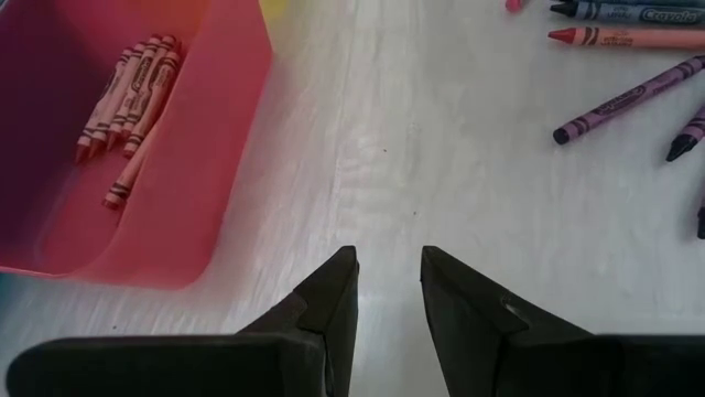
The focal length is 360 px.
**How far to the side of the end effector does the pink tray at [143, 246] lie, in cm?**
9.0 cm left to line up with the pink tray at [143, 246].

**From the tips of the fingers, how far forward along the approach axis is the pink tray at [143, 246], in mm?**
24 mm ahead.

